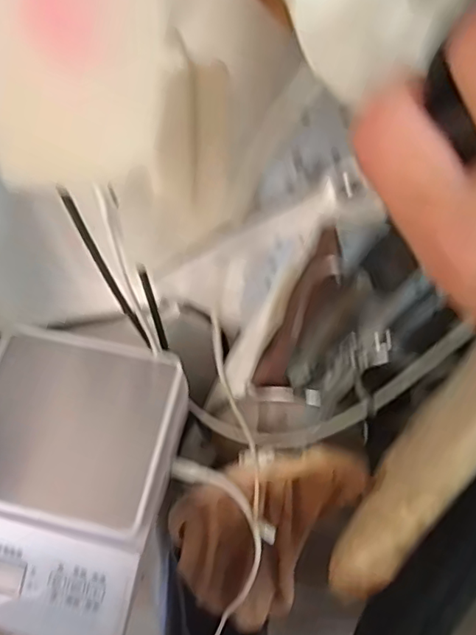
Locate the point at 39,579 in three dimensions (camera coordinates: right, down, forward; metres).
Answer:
(-0.137, 0.180, 0.345)

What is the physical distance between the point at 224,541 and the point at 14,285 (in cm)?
31.8

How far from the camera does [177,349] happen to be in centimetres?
61.5

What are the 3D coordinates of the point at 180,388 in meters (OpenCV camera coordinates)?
(-0.046, 0.057, 0.431)

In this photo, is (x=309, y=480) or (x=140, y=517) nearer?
(x=140, y=517)

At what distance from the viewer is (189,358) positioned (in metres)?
0.619

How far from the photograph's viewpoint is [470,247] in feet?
0.454

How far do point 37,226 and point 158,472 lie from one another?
0.223m

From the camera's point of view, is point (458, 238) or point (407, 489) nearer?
point (458, 238)

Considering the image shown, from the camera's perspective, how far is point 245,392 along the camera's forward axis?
0.477m

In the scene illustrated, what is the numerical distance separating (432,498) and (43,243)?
35.4cm

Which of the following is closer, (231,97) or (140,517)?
(231,97)

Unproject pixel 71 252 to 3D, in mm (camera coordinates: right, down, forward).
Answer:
(-142, -51, 479)

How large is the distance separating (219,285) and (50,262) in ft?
0.489

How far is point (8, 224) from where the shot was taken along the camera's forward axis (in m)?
0.450

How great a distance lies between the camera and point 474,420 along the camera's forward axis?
35.7 centimetres

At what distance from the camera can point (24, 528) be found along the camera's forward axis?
1.160 ft

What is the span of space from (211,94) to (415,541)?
288mm

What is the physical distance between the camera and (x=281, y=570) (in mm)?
529

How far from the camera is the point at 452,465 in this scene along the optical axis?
0.357m

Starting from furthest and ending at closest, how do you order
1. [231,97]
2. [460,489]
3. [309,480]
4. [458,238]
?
[309,480], [460,489], [231,97], [458,238]

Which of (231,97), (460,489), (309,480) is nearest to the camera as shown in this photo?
(231,97)

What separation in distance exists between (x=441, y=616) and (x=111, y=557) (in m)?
0.208
